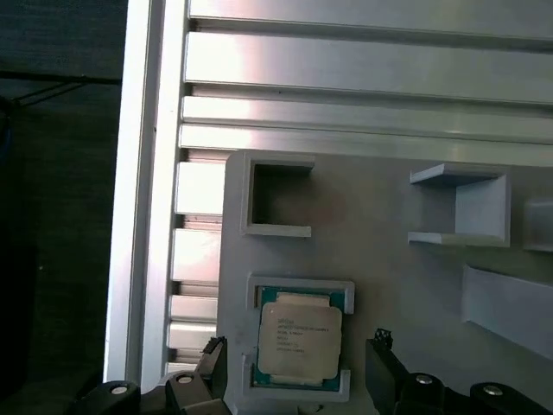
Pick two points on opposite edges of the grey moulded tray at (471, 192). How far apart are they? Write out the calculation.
True size ≈ 4.7 cm
Edges: (423, 203), (510, 206)
Size in pixels = √((510 − 423)² + (206 − 203)²) = 87 px
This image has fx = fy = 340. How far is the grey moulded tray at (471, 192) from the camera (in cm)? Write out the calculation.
Depth = focal length × true size / size in pixels = 340 × 4.7 / 87 = 18.4 cm
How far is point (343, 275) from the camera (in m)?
0.197
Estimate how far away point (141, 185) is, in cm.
20.5
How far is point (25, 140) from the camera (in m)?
1.050
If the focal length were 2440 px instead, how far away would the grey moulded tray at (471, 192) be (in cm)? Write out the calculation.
Depth = focal length × true size / size in pixels = 2440 × 4.7 / 87 = 131.8 cm
